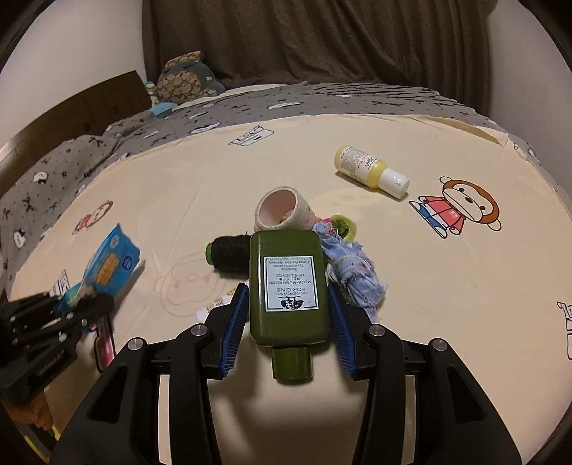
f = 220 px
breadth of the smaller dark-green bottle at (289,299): 3.8 cm
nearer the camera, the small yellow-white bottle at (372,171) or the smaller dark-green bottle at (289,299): the smaller dark-green bottle
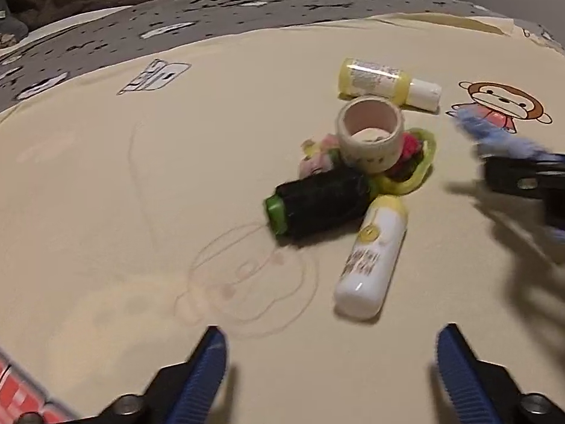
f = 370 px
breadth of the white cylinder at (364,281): 1.9 cm
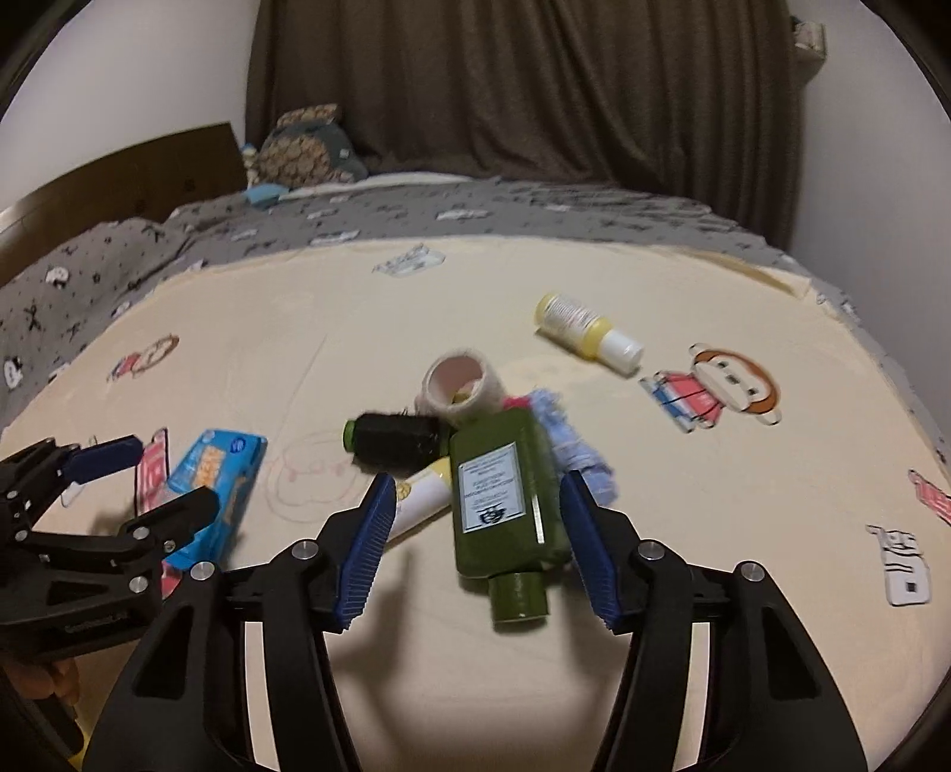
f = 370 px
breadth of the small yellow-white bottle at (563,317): 3.1 cm
